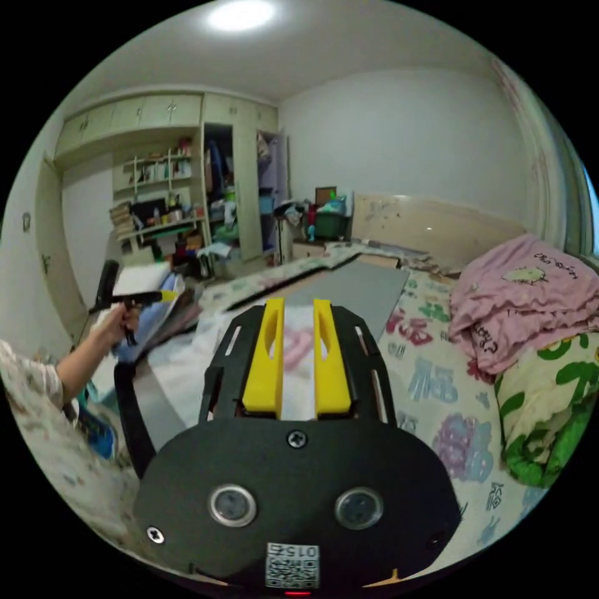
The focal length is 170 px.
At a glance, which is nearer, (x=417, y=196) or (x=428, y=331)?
(x=428, y=331)

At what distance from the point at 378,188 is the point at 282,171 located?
2.492 m

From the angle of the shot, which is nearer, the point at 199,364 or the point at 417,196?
the point at 199,364

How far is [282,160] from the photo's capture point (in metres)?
3.530

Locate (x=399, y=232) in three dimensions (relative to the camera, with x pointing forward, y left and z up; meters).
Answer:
(2.535, -1.785, 1.247)

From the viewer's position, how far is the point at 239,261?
4.159 m

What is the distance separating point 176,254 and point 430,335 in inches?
175.84

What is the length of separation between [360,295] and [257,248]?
3.821m

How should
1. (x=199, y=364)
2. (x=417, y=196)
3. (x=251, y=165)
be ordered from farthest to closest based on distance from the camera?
(x=251, y=165), (x=417, y=196), (x=199, y=364)

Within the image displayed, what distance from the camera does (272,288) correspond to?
4.315 ft

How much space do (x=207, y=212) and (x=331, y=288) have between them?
3.495 meters

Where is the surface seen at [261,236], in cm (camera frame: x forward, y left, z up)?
(439.7, 88.7, 182.4)

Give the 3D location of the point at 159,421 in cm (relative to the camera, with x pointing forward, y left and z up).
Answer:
(38.6, 43.8, -37.3)

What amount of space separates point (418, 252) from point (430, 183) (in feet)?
4.077

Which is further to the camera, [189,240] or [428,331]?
[189,240]

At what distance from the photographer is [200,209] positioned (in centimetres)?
319.7

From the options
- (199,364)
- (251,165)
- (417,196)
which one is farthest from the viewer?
(251,165)

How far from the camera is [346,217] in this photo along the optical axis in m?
3.034

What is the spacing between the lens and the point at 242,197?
11.577 feet

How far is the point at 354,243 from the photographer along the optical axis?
2923mm

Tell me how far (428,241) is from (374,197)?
1220 millimetres

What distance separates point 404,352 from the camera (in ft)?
2.194

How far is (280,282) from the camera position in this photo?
54.55 inches
